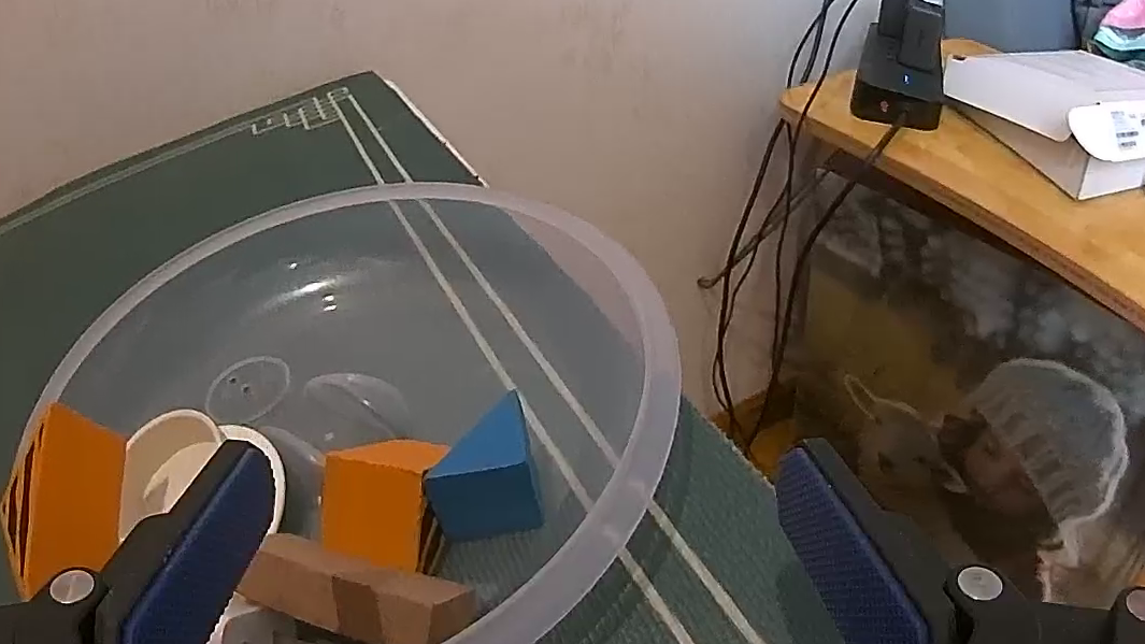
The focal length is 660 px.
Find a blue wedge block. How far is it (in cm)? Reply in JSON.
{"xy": [487, 469], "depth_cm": 15.7}
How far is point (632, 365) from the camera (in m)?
0.19
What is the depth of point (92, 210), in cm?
41.8
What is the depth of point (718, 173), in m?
0.74
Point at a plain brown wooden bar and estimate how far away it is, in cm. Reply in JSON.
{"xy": [366, 597], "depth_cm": 13.3}
